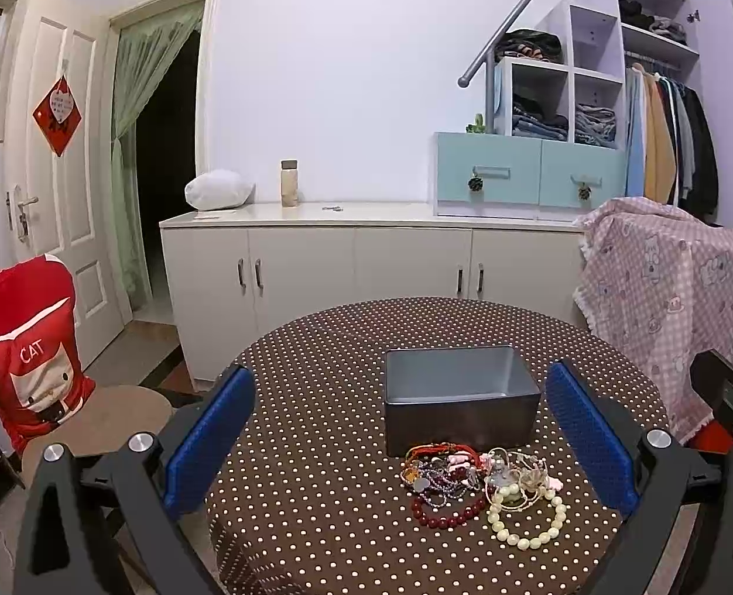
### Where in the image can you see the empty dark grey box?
[458, 422]

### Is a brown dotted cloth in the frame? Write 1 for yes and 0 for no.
1

